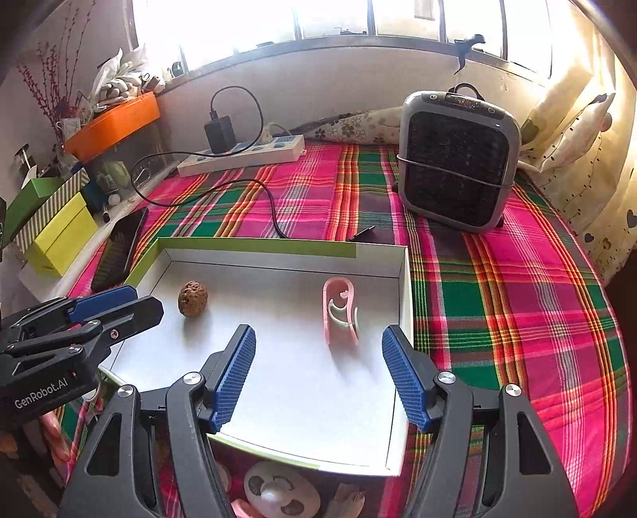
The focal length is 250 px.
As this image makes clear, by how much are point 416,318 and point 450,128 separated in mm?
160

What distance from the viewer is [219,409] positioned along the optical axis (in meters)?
0.067

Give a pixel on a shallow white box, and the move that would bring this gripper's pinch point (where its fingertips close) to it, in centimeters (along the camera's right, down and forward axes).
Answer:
[279, 257], offset (-3.2, -4.5, 7.1)

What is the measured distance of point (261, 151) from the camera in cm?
37.2

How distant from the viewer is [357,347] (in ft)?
0.514

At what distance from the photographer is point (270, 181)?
33.3 cm

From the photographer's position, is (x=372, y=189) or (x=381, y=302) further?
(x=372, y=189)

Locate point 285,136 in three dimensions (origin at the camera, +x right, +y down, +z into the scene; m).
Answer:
(-0.058, -0.243, 0.408)

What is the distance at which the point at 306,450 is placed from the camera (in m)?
0.114

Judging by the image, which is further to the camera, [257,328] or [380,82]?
[380,82]

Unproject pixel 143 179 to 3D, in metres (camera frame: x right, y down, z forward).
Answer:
(-0.417, -0.211, 0.454)

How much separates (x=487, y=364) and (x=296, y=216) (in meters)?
0.232

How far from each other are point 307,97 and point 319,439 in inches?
20.42

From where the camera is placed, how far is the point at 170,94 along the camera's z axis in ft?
1.316

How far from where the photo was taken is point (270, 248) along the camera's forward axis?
7.67 inches

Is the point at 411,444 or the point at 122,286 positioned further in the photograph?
the point at 122,286

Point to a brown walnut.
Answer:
(192, 299)

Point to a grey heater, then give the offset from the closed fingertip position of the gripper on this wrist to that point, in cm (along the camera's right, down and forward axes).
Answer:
(458, 159), offset (12.3, -13.1, 4.5)

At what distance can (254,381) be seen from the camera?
148mm

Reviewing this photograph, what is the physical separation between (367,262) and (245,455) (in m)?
0.162
